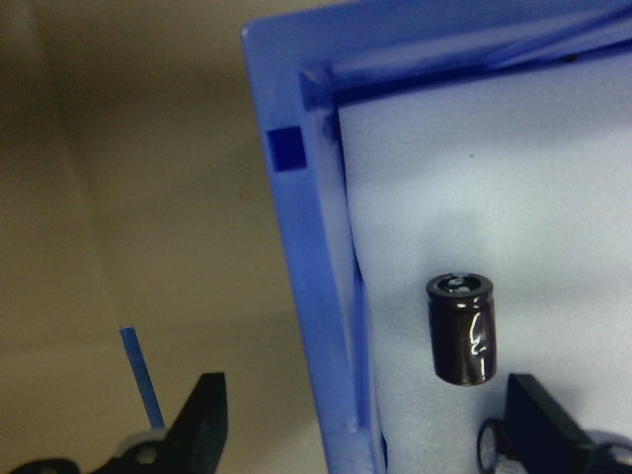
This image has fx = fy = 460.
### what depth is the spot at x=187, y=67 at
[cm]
Approx. 23.5 centimeters.

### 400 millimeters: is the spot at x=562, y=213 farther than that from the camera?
Nope.

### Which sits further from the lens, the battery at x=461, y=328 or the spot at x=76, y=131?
The spot at x=76, y=131.

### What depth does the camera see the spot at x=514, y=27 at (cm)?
Approx. 10.0 centimeters.

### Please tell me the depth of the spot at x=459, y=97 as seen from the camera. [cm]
Approx. 20.1 centimeters.

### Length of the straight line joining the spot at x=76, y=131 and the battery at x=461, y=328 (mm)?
Approx. 222 millimeters.

